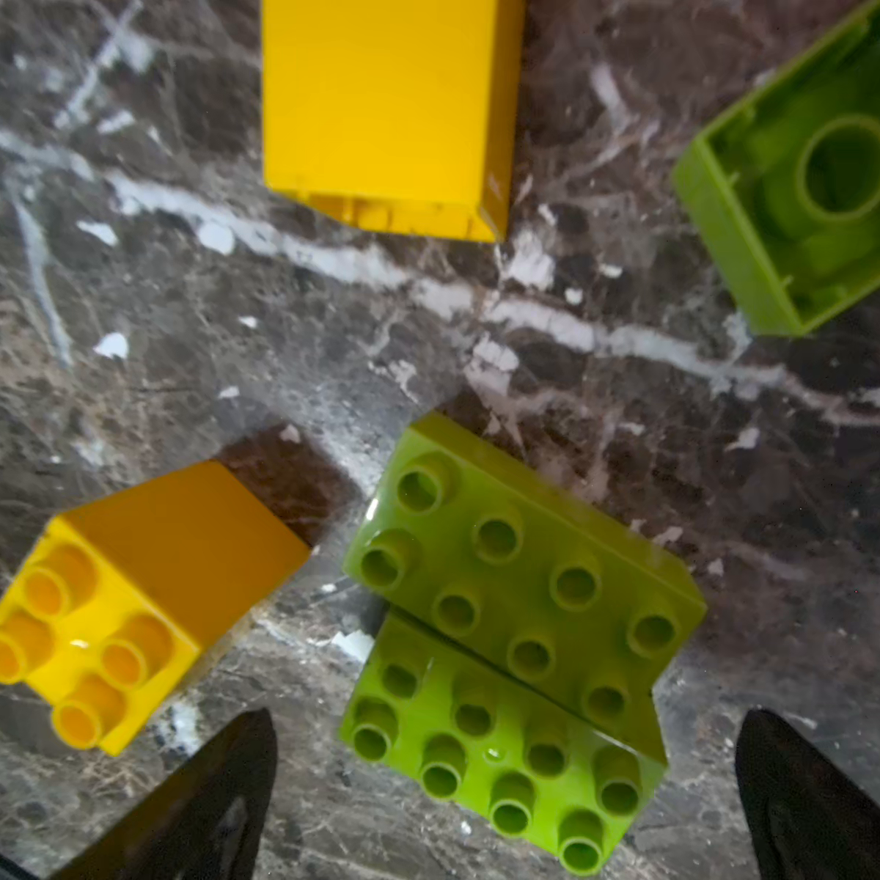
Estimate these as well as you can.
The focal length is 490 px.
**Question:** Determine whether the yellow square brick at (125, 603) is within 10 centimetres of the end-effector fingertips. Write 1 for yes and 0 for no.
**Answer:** 1

